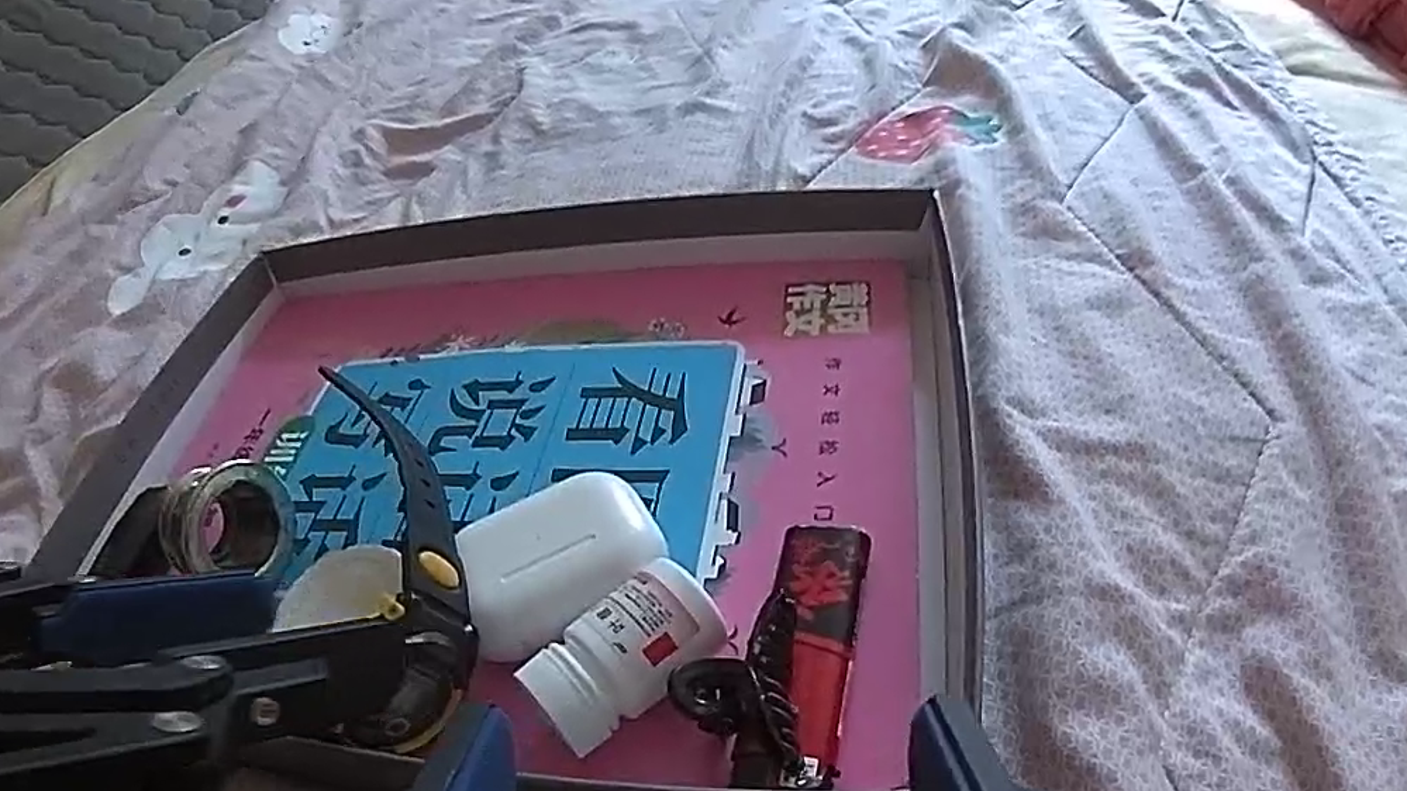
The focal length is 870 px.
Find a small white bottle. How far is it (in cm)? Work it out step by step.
Pixel: (659, 622)
Opposite edges: (546, 715), (705, 592)
Size in pixels = sqrt((705 - 546)^2 + (715 - 592)^2) = 201 px
True size ≈ 4.6 cm
Distance from the camera = focal length * true size / size in pixels = 870 * 4.6 / 201 = 19.9 cm
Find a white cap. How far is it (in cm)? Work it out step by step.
Pixel: (573, 704)
Opposite edges: (536, 655), (604, 741)
Size in pixels = sqrt((604 - 536)^2 + (741 - 655)^2) = 110 px
True size ≈ 2.5 cm
Distance from the camera = focal length * true size / size in pixels = 870 * 2.5 / 110 = 19.8 cm
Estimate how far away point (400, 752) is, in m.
0.19
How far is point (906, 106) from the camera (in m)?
0.42
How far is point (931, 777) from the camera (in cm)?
10.6
